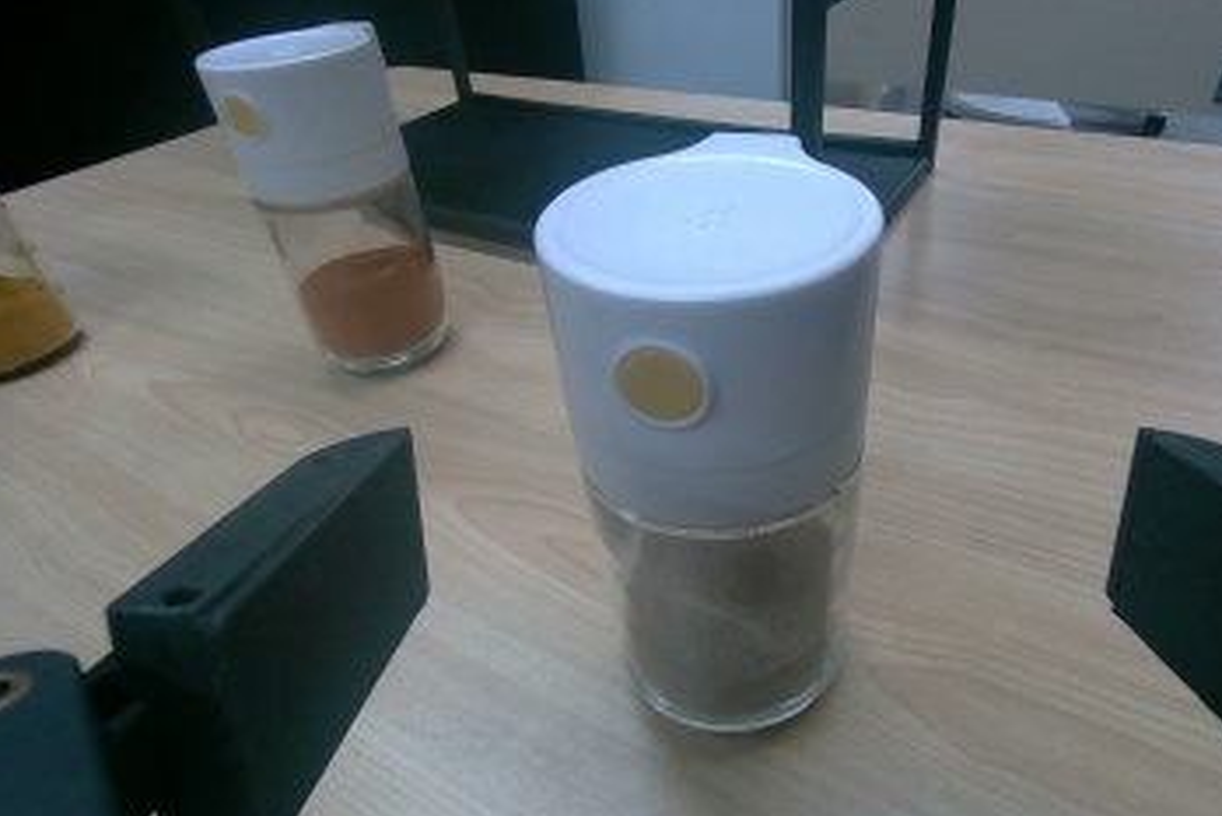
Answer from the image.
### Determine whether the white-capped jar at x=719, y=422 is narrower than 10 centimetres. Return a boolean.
true

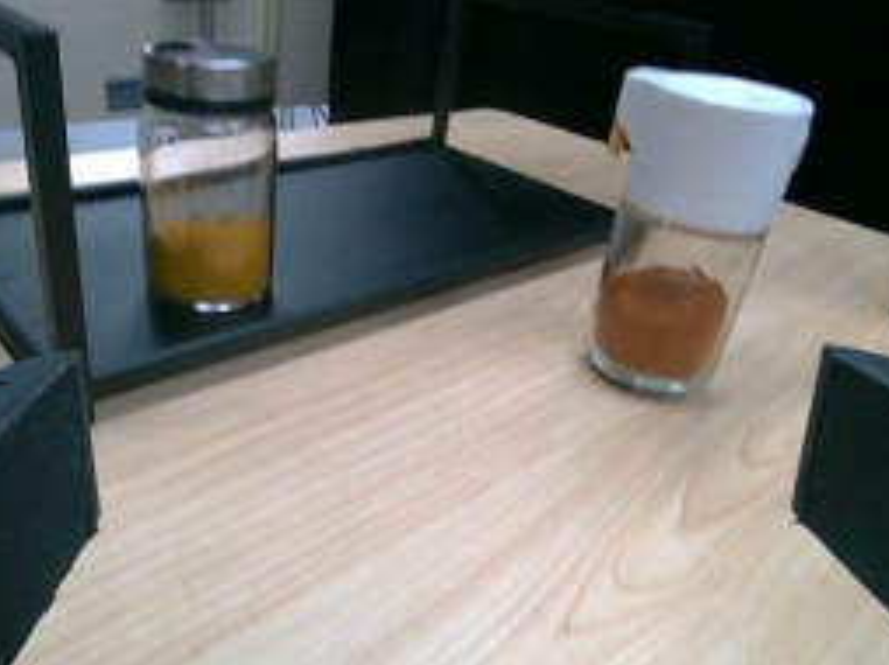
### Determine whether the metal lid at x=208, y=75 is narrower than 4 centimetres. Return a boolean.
true

